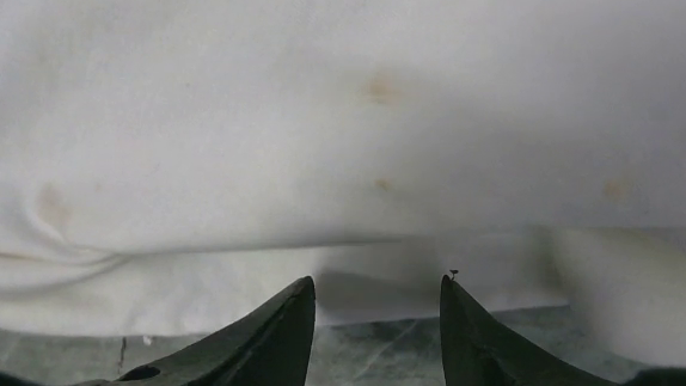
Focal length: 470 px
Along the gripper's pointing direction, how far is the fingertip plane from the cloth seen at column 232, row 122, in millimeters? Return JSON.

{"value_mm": 13}

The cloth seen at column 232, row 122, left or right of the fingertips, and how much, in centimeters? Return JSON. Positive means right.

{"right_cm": -3.4}

